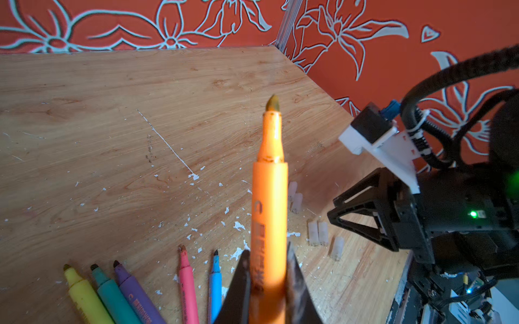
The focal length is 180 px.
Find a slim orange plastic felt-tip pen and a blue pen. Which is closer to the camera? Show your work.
Slim orange plastic felt-tip pen: pixel (271, 168), depth ≈ 7.7 cm
Blue pen: pixel (215, 277), depth ≈ 22.9 cm
Compare the depths: 7.7 < 22.9
Closer to the camera: slim orange plastic felt-tip pen
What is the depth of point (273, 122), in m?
0.082
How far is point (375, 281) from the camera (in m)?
0.306
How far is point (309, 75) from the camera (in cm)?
77.1
